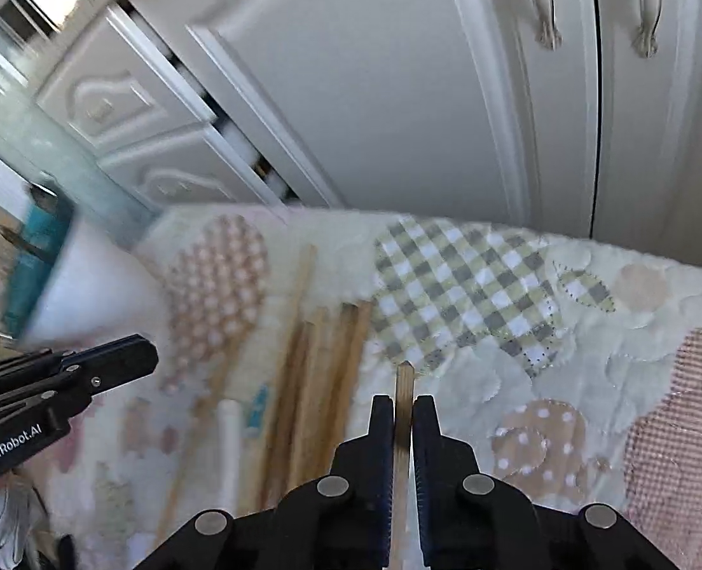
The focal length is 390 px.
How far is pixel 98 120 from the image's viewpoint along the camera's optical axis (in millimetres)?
545

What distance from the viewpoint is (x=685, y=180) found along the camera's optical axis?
260 mm

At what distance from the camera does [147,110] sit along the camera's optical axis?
1.568ft

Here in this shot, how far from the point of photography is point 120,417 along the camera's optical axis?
27.4 cm

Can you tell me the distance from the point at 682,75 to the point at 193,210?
433 mm

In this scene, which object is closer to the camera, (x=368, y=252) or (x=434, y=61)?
(x=368, y=252)

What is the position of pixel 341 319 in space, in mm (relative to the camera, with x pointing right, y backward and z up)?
(-5, -215, -19)

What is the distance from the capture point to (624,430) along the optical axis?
129mm

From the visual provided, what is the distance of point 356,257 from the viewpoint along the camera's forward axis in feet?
0.763

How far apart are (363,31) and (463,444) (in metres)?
0.329

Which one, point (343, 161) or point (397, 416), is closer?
point (397, 416)

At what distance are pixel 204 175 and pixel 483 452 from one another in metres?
0.580

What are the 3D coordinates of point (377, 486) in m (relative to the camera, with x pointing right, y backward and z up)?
(0.005, -0.075, -0.043)

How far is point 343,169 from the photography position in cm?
50.6

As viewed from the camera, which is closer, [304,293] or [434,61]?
[304,293]

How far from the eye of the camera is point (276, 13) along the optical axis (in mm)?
295

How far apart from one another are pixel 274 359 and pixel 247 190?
418mm
